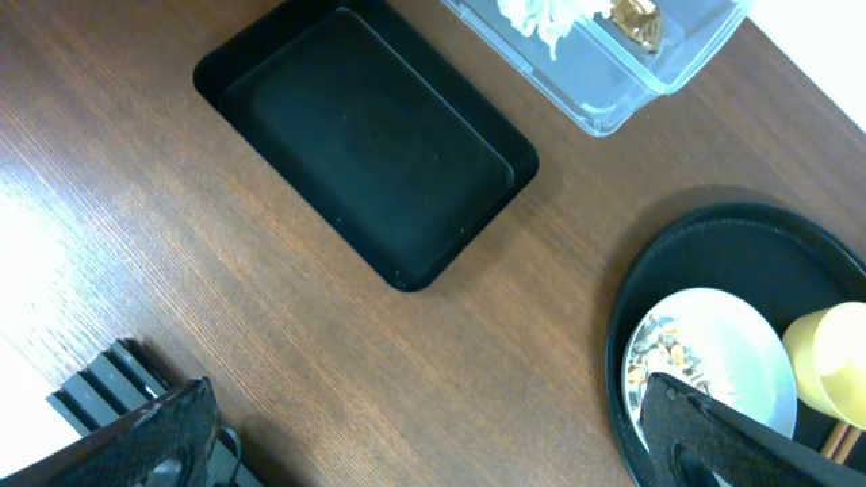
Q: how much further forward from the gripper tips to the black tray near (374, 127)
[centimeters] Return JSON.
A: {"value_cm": 35.6}
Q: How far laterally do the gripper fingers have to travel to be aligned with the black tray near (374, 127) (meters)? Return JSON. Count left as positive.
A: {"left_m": 0.058}
